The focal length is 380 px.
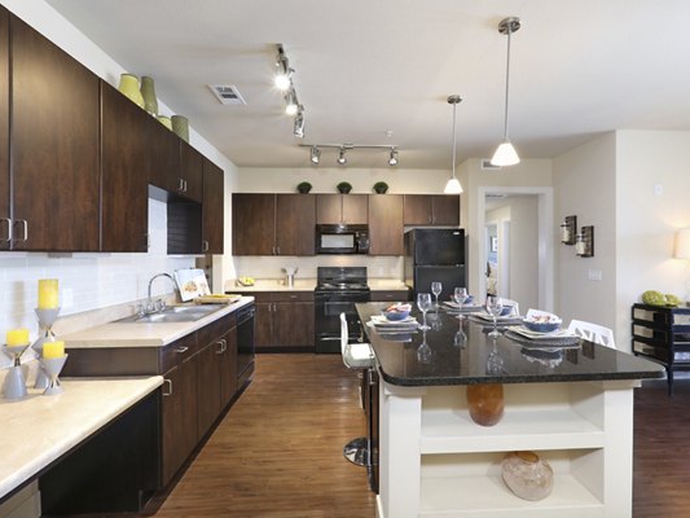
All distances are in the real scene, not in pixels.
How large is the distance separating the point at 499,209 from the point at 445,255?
3751 mm

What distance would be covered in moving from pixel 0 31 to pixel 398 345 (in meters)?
1.98

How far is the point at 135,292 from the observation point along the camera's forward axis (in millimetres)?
2879

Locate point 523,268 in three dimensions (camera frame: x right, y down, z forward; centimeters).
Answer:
(312, 17, 645)

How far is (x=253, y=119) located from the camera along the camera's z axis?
366 centimetres

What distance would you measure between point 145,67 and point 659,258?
16.5 ft

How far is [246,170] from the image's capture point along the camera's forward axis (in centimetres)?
564

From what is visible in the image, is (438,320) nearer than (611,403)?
No

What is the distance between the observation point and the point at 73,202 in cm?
175

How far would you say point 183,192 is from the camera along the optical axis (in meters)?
2.95

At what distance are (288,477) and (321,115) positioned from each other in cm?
295

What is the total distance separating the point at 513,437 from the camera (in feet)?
4.83

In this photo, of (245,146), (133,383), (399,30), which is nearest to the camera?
(133,383)

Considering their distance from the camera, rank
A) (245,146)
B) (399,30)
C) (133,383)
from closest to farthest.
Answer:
(133,383) < (399,30) < (245,146)

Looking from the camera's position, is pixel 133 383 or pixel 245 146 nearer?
pixel 133 383

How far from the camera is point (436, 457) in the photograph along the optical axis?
5.65 ft

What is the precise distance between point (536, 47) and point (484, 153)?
2486 millimetres

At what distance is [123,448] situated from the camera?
1.98m

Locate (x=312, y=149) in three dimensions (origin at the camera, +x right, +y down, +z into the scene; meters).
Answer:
(-0.37, -1.28, 4.43)

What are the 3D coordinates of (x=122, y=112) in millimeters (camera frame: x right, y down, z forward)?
(-1222, -809, 2118)

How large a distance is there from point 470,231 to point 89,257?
4.28m

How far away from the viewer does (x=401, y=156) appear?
4881 mm

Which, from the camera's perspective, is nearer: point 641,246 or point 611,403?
point 611,403
